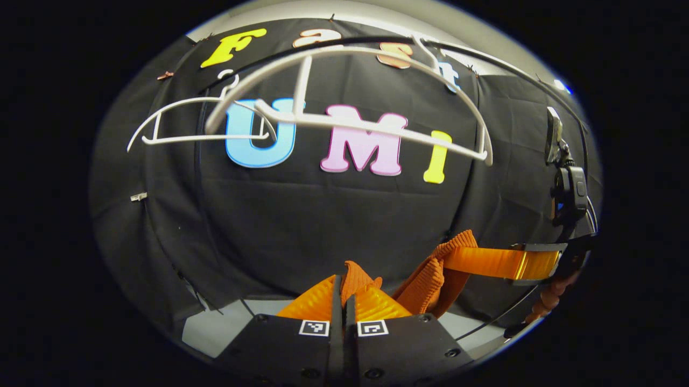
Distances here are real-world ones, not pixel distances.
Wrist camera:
The spot at (370,295) lies at a distance from the spot at (367,290) of about 0.008 meters.
The spot at (237,256) lies at a distance from the spot at (485,215) of about 1.540 meters.
The spot at (391,313) lies at a distance from the spot at (248,259) of about 0.847 meters.
Along the camera's viewing axis, the spot at (248,259) is 0.701 meters out.
In this photo, of the spot at (237,256) and the spot at (485,215), the one closer to the camera is the spot at (237,256).
Out of the spot at (253,137) and the spot at (367,290), the one further from the camera is the spot at (253,137).
Looking at the spot at (391,313) and the spot at (370,295), what sits nearer the lens is the spot at (391,313).
